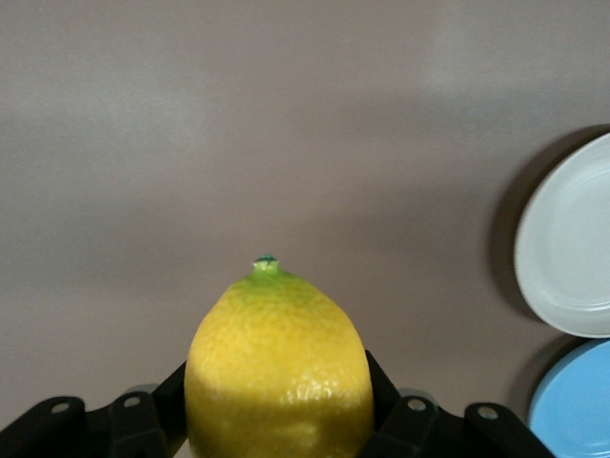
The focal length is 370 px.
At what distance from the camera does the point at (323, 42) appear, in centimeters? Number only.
28.7
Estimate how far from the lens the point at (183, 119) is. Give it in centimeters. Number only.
30.0
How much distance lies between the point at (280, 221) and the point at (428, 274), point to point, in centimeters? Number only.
14.9
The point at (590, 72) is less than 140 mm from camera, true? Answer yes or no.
no
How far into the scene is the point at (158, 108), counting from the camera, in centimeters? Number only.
29.6
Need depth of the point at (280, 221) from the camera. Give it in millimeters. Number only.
329
